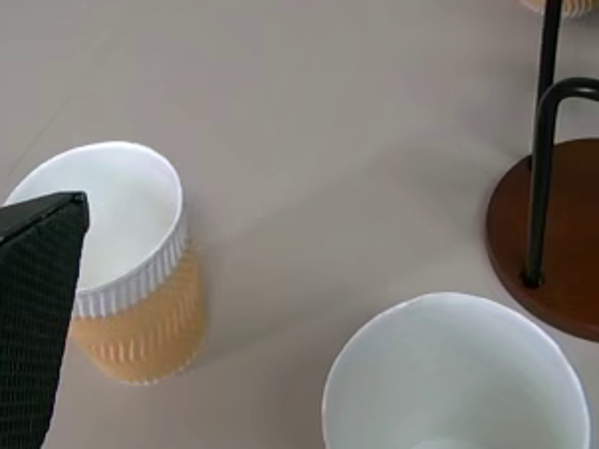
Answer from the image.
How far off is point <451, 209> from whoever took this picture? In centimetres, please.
37.6 centimetres
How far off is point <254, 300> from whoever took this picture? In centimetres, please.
36.3 centimetres
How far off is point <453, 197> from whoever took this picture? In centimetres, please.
38.0 centimetres
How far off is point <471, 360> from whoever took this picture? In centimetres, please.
25.9 centimetres
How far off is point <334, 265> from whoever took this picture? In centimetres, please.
36.9 centimetres
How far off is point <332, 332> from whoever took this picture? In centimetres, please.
34.8 centimetres
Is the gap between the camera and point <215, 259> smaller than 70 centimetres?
yes
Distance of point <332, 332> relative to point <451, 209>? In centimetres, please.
8.4 centimetres
